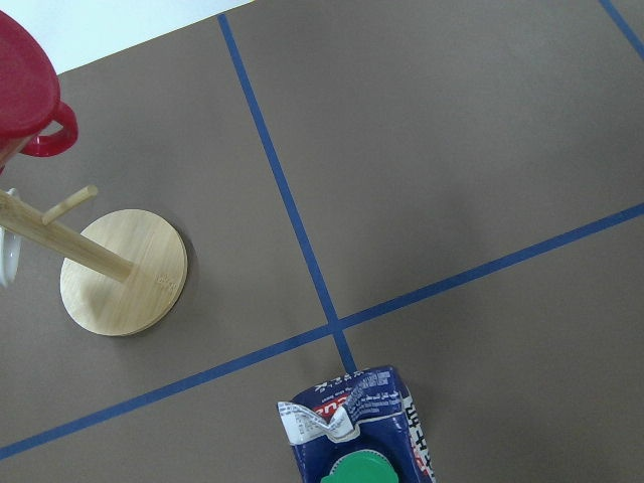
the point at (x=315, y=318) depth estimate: 43.7 cm
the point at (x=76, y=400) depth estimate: 43.7 cm
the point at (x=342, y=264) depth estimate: 45.0 cm
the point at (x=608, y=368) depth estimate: 39.6 cm
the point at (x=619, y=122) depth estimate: 46.3 cm
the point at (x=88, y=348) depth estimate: 45.2 cm
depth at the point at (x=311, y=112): 50.6 cm
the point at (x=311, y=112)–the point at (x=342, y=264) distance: 17.4 cm
